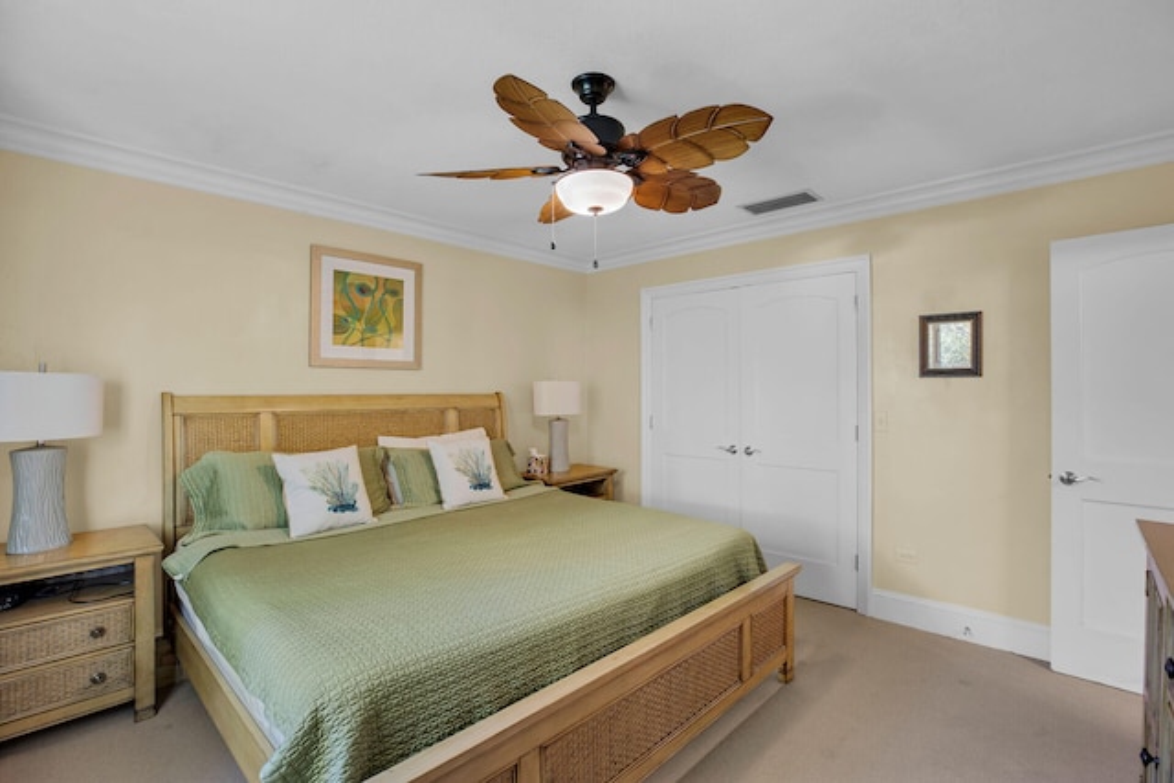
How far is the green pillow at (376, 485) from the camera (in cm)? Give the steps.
Opposite edges: (369, 446), (379, 515)
Actual size: about 38.2 cm
Apparent size = sqrt((379 - 369)^2 + (515 - 446)^2) = 70 px
Focal length: about 570 px
Distance from the camera = focal length * actual size / apparent size = 570 * 38.2 / 70 = 311.1 cm
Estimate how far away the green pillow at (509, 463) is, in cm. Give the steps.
Opposite edges: (495, 439), (515, 489)
Actual size: about 35.2 cm
Apparent size = sqrt((515 - 495)^2 + (489 - 439)^2) = 54 px
Distance from the camera = focal length * actual size / apparent size = 570 * 35.2 / 54 = 371.6 cm
